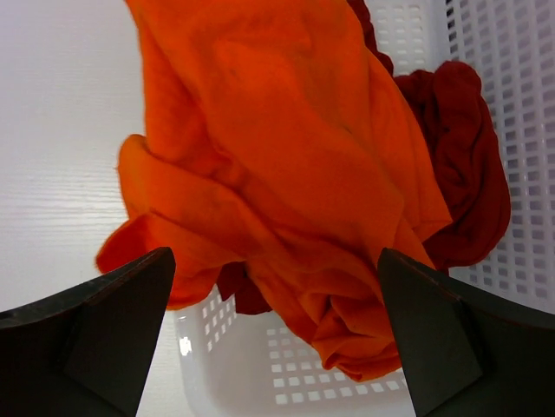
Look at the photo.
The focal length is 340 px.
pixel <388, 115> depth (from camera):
239 mm
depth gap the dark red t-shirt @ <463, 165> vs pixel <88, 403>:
168 mm
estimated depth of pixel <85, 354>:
83 mm
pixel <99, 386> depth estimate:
89 mm
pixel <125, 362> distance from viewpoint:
103 mm
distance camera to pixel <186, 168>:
183 mm
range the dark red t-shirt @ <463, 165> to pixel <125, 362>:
251 mm
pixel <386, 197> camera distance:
173 mm
